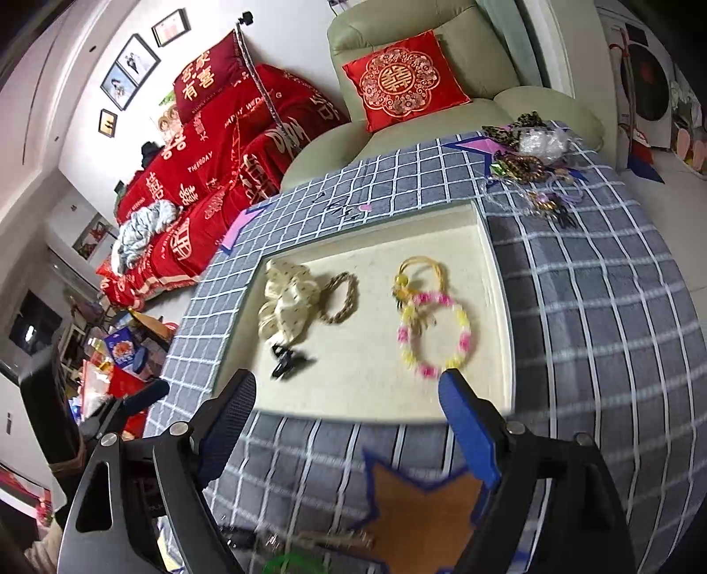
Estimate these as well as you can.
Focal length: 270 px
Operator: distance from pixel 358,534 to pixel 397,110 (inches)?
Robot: 43 inches
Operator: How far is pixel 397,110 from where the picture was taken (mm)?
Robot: 784 millimeters
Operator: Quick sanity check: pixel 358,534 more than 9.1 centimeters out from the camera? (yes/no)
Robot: Yes
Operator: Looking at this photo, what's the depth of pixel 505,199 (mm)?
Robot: 265 millimeters
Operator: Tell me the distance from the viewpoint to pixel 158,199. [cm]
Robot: 177 centimeters
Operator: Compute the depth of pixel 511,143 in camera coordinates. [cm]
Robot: 29 centimeters
